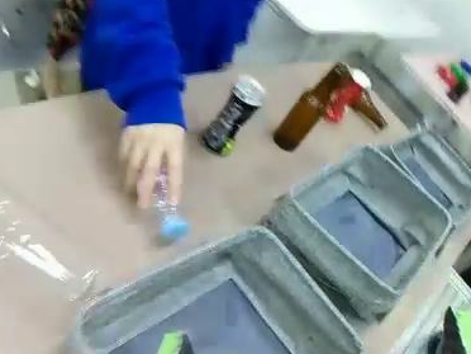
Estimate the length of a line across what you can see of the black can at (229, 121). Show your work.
True size ≈ 13.2 cm
Edges: (211, 150), (257, 82)
Size in pixels = √((257 − 211)² + (150 − 82)²) = 82 px
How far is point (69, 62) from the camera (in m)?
1.627
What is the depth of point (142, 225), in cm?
57.2
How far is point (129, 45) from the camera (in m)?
0.570
